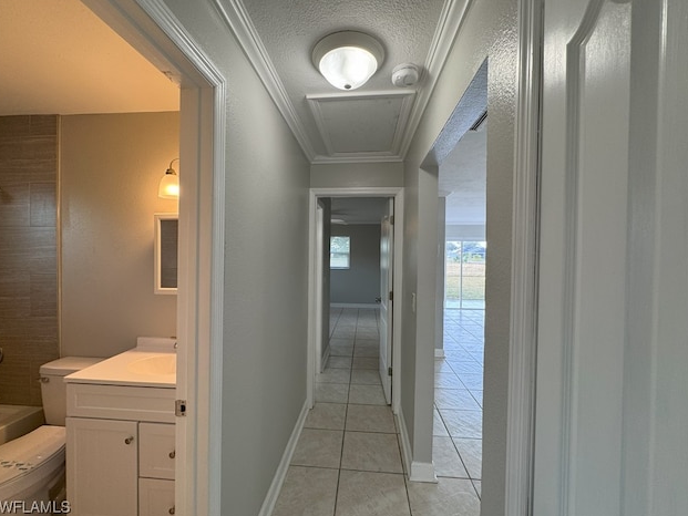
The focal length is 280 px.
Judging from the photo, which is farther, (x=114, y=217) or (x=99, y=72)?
(x=114, y=217)

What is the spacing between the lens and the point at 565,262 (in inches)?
20.2

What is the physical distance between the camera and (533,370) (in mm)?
611

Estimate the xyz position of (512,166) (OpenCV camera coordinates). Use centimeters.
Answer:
(42, -23, 70)

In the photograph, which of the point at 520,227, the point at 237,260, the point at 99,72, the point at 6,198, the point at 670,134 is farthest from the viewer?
the point at 6,198

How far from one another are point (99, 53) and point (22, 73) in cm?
55

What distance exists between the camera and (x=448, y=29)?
43.3 inches

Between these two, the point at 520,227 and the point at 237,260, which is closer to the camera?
the point at 520,227

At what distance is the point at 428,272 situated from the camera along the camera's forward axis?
1.85 meters

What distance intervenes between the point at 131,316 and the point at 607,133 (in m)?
2.50

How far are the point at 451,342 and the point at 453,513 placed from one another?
3843 millimetres

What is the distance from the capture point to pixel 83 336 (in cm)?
192

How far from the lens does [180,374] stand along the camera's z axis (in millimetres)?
979

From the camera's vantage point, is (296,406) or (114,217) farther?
(296,406)

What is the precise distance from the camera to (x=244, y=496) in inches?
50.2

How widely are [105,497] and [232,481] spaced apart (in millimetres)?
820

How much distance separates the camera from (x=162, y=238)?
193 centimetres

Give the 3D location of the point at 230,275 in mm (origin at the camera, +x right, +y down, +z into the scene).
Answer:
(-455, 68, 1108)

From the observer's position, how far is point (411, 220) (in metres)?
2.14

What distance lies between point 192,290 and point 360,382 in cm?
283

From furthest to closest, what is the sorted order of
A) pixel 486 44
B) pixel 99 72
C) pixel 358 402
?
pixel 358 402
pixel 99 72
pixel 486 44

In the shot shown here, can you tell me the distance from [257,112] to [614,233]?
4.67ft

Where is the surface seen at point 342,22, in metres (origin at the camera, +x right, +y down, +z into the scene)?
(-0.01, -0.95, 1.12)
